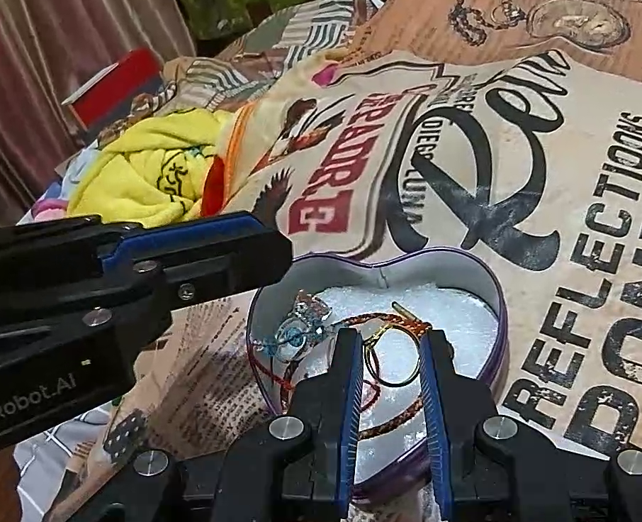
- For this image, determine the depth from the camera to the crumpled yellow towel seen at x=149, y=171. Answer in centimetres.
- Roughly 47.4 cm.
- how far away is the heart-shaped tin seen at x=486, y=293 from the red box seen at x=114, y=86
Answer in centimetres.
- Somewhere around 120.2 cm.
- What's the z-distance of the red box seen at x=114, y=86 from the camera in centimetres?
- It's roughly 104.8 cm from the lens.
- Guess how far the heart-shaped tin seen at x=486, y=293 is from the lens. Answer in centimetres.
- About 15.8 cm from the camera.
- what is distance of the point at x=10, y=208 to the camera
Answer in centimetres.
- That's 144.8 cm.
